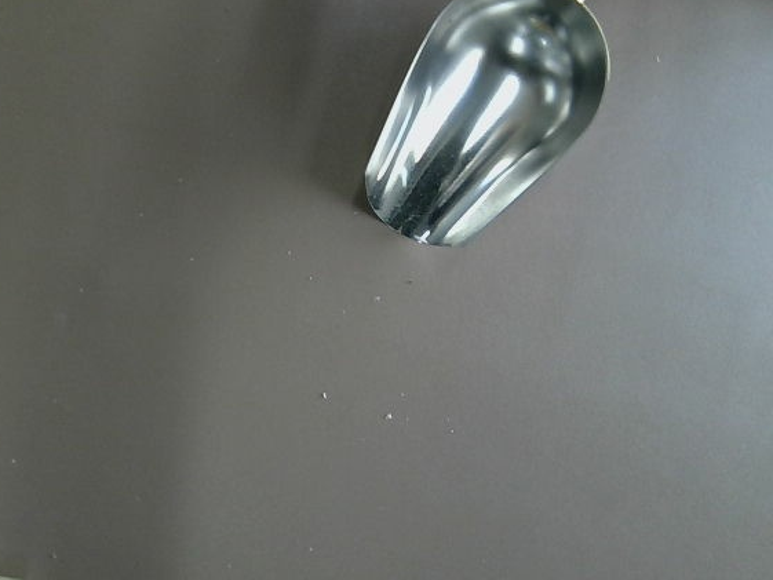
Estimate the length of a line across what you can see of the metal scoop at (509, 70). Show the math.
True size ≈ 9.7 cm
Opposite edges: (428, 32), (594, 111)
Size in pixels = √((594 - 428)² + (111 - 32)²) = 184 px
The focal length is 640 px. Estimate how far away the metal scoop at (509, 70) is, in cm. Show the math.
Distance from the camera = focal length · true size / size in pixels = 640 · 9.7 / 184 = 33.7 cm
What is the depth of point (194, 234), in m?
0.35
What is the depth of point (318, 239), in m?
0.36
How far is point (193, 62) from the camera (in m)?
0.35
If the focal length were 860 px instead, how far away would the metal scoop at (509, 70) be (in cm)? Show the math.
Distance from the camera = focal length · true size / size in pixels = 860 · 9.7 / 184 = 45.3 cm
